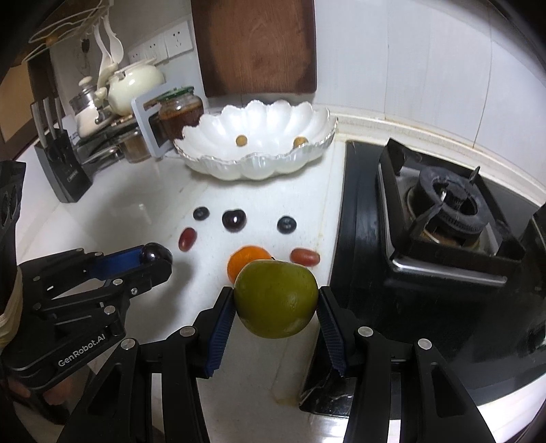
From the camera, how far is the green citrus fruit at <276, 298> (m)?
0.098 m.

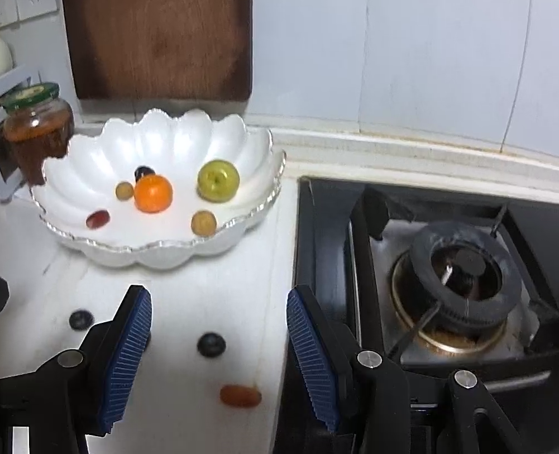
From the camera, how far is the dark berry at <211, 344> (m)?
0.254 m.

